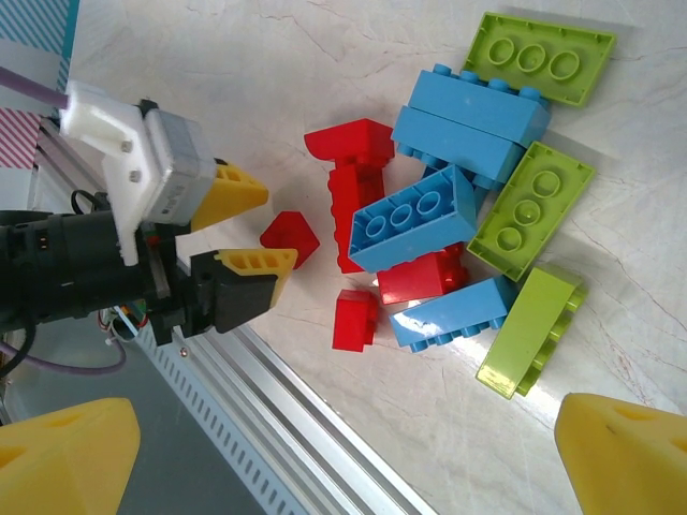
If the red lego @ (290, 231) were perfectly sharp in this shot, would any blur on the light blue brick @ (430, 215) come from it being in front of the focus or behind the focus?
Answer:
in front of the focus
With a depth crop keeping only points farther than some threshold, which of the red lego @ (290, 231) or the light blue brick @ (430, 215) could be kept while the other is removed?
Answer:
the red lego
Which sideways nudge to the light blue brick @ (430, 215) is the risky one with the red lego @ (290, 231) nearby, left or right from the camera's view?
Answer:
left
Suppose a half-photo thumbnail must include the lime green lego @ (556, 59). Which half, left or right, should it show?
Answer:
right
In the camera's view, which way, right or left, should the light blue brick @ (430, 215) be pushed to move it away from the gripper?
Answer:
right
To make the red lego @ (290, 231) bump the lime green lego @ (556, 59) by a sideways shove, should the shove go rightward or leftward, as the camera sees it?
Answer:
rightward
